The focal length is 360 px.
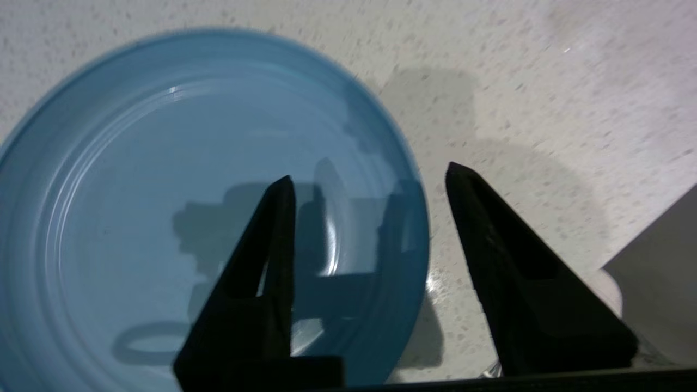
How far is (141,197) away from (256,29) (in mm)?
111

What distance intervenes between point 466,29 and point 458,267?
0.13 m

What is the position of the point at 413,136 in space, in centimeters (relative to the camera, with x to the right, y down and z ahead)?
(3.5, -3.5, 18.9)

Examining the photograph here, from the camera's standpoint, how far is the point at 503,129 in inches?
7.41

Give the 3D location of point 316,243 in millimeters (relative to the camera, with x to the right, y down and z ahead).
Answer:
(-16, 21, 182)

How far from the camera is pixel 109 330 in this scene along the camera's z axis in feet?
0.59

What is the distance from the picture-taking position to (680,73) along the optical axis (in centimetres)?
18.9

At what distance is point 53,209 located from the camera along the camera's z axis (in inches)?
7.11

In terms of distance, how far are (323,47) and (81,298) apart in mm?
185

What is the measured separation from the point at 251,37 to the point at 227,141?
54 millimetres

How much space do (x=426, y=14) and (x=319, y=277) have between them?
0.518ft

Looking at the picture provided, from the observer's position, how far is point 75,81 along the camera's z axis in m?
0.17

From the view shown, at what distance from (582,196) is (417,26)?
12.8 cm

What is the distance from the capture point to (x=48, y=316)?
0.572 feet

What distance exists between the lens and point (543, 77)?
19.1 cm

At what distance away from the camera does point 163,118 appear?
0.19m

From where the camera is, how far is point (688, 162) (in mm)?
183

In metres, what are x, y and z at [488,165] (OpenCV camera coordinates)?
(0.074, -0.020, 0.186)
